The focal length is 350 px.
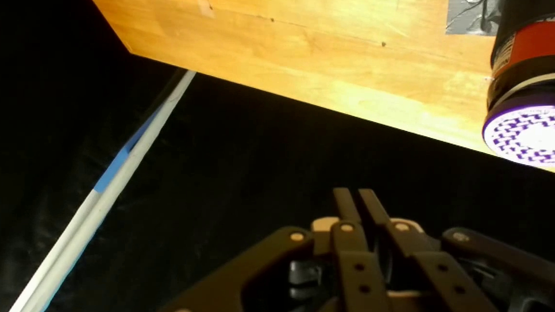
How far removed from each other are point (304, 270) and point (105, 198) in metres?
0.818

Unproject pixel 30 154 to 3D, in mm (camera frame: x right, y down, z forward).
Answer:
(-448, -3, 660)

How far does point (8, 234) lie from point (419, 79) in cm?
75.0

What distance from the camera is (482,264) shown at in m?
0.102

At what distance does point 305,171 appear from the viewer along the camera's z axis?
0.798m

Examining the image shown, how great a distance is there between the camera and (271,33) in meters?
0.460

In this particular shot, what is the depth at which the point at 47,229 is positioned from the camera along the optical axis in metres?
0.726

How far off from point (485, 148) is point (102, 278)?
0.787 meters

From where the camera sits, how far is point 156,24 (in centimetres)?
56.1

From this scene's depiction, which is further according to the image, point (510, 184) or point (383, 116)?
point (510, 184)

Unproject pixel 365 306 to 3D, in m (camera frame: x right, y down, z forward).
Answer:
(0.019, 0.033, 0.075)

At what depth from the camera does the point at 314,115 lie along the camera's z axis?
2.813 feet

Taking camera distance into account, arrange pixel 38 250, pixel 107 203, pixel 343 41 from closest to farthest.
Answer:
pixel 343 41
pixel 38 250
pixel 107 203

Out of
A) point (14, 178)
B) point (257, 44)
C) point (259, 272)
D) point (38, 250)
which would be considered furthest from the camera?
point (38, 250)

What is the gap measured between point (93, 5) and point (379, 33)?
1.605 feet

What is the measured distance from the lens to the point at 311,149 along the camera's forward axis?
81.9 cm

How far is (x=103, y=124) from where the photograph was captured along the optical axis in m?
0.771

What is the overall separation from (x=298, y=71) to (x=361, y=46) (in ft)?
0.377

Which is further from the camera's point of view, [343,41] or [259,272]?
[343,41]

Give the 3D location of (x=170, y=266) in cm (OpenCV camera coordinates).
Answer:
(-22.9, 23.8, 76.1)

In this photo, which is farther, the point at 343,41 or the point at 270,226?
the point at 270,226

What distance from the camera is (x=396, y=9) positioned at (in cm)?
34.7
